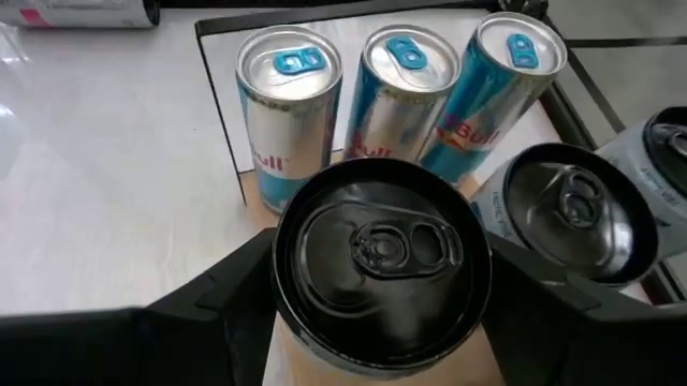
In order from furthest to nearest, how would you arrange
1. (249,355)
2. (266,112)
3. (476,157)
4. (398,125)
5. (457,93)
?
(476,157) > (457,93) > (398,125) > (266,112) > (249,355)

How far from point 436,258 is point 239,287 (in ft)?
0.16

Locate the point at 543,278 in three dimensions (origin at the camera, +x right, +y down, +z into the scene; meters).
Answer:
(0.042, 0.018, 0.072)

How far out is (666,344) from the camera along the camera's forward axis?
47 millimetres

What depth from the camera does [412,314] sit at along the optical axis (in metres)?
0.09

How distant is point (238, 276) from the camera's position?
7.4cm

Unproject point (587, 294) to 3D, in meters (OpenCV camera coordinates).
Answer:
(0.047, 0.019, 0.065)

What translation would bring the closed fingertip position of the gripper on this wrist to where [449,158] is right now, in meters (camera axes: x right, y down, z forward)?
(0.068, -0.044, 0.145)

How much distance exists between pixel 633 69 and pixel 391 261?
87.55 inches

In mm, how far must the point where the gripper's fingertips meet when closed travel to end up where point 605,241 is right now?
80

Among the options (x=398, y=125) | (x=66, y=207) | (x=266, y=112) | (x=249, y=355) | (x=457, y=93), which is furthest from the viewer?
(x=66, y=207)

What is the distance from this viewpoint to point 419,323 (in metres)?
0.08

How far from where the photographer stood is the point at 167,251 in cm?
29.7

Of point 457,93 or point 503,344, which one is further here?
point 457,93

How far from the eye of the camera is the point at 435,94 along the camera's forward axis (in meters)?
0.17

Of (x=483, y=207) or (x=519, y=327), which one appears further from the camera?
(x=483, y=207)

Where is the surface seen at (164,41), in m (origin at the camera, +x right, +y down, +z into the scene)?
(-0.212, -0.184, 0.418)

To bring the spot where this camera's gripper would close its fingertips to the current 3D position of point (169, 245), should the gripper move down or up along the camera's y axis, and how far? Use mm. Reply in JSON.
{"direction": "down", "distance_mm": 26}

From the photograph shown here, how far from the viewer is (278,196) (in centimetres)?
24.1

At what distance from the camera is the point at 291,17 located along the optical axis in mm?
185

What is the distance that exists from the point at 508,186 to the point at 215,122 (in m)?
0.32

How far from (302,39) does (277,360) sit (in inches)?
8.89

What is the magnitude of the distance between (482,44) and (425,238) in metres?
0.14

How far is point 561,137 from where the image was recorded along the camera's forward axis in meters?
0.41

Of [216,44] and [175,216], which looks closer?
[216,44]

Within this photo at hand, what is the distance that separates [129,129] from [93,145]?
0.115 ft

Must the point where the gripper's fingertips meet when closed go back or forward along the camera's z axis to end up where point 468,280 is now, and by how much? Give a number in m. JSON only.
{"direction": "back", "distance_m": 0.020}
